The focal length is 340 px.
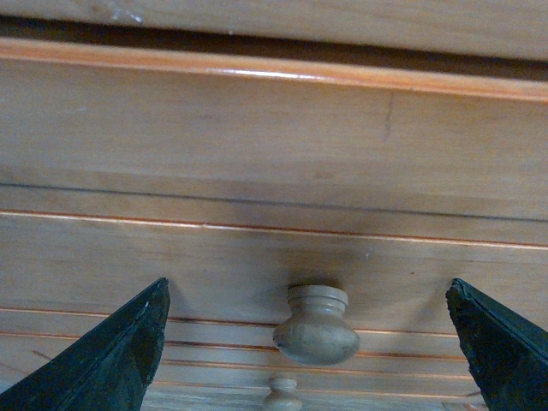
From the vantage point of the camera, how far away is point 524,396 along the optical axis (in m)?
0.073

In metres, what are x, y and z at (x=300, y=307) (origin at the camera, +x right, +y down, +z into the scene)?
(0.007, 0.028, 0.096)

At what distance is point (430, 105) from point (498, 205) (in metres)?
0.032

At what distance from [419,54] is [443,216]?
3.7cm

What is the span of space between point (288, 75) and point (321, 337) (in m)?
0.066

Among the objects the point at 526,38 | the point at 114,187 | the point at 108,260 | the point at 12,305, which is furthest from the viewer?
the point at 12,305

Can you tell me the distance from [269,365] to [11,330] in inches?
4.61

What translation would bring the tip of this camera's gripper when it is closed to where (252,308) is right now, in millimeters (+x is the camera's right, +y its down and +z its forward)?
(-15, 11, 15)

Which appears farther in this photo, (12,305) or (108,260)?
(12,305)

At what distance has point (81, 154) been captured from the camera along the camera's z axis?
6.3 centimetres

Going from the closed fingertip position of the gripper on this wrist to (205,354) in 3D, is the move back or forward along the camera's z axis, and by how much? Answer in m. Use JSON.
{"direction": "forward", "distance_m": 0.061}

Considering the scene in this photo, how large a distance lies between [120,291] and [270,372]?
0.365ft

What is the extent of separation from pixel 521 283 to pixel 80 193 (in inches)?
4.70

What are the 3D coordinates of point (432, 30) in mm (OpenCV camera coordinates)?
(23, -26, 49)

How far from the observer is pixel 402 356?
0.153m

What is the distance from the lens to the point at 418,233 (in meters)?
0.080

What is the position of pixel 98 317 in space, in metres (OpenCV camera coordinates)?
(-0.066, 0.040, 0.127)

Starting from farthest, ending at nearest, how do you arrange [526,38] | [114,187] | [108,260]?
[108,260] > [114,187] > [526,38]

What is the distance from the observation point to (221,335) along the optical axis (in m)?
0.138

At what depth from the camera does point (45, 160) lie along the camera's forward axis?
0.213 ft

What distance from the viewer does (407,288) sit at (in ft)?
0.334

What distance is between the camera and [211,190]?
0.070 meters

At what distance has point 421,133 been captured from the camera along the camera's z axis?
0.189 feet

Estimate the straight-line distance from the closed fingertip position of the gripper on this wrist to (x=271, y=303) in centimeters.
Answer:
1.6

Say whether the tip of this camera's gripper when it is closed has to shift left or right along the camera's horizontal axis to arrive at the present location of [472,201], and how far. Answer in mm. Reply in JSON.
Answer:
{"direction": "right", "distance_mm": 33}

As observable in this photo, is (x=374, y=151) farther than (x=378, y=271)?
No
